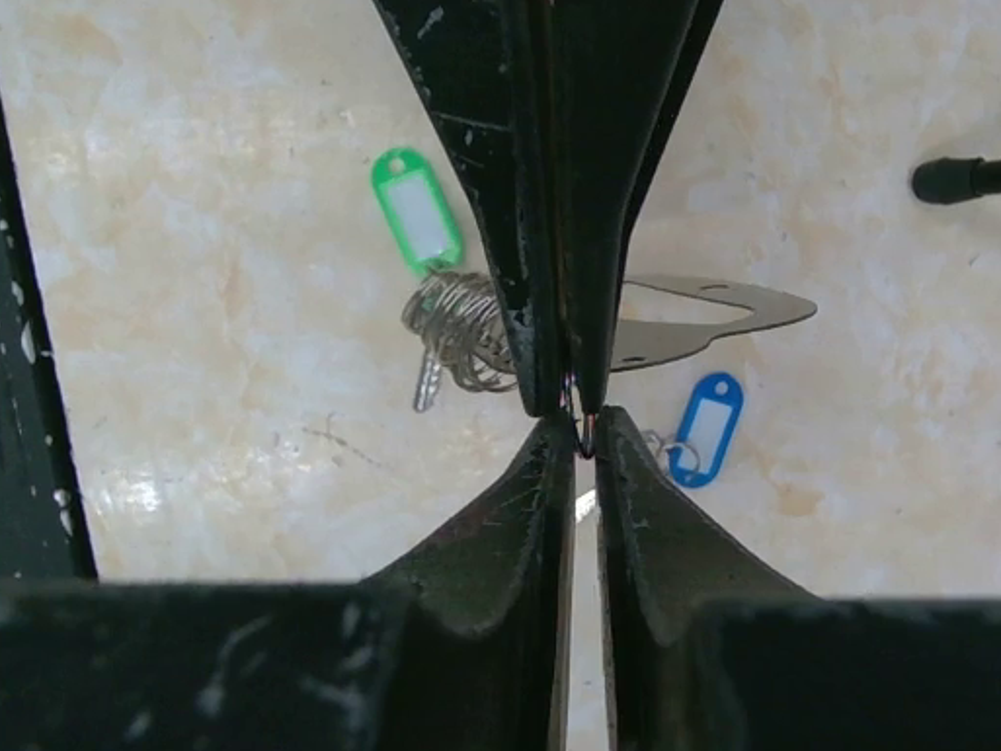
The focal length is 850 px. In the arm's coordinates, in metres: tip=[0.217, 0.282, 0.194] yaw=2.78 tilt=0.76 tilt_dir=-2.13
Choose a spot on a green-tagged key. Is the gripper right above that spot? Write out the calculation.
Green-tagged key: pixel (400, 176)
Going straight down, the gripper lands at: (507, 306)
Gap right in the picture: about -0.039 m
Gap up in the picture: about 0.049 m
Picture right, in the arm's axes = (cos(yaw), sin(yaw)) = (cos(2.78), sin(2.78)) = (-0.935, 0.354)
Picture up, in the arm's axes = (-sin(yaw), cos(yaw)) = (-0.354, -0.935)
Move = gap right * picture right + gap up * picture up = -0.039 * (-0.935, 0.354) + 0.049 * (-0.354, -0.935) = (0.019, -0.060) m
Target = tip + move = (0.217, 0.282) + (0.019, -0.060) = (0.236, 0.222) m
Length of the move = sqrt(0.019^2 + (-0.060)^2) = 0.063 m
Lined up (within 0.02 m)? 0.063 >= 0.02, so no
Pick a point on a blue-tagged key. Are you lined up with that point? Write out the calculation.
Blue-tagged key: pixel (717, 396)
Going straight down, the gripper lands at: (507, 306)
Gap right in the picture: about 0.084 m
Gap up in the picture: about -0.038 m
Picture right, in the arm's axes = (cos(yaw), sin(yaw)) = (cos(2.78), sin(2.78)) = (-0.935, 0.354)
Picture up, in the arm's axes = (-sin(yaw), cos(yaw)) = (-0.354, -0.935)
Move = gap right * picture right + gap up * picture up = 0.084 * (-0.935, 0.354) + (-0.038) * (-0.354, -0.935) = (-0.065, 0.065) m
Target = tip + move = (0.217, 0.282) + (-0.065, 0.065) = (0.152, 0.347) m
Length of the move = sqrt((-0.065)^2 + 0.065^2) = 0.092 m
Lined up (within 0.02 m)? 0.092 >= 0.02, so no
